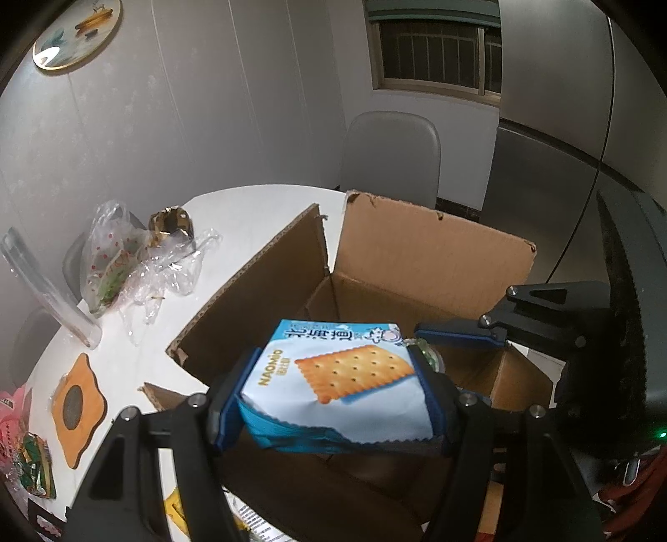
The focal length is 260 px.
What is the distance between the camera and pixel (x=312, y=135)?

149.9 cm

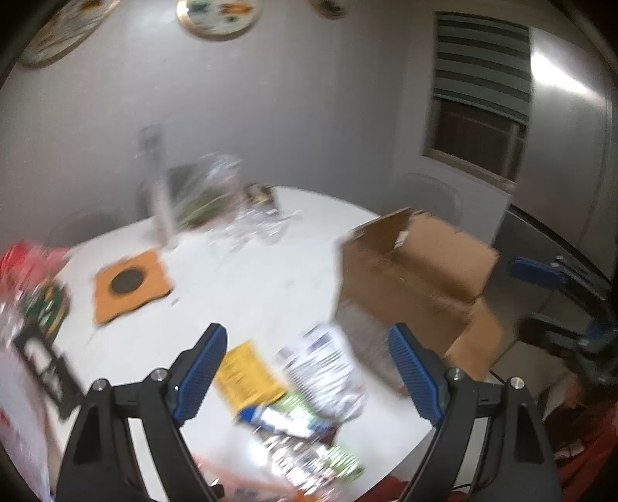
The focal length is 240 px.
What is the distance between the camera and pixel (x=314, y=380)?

25.5 cm

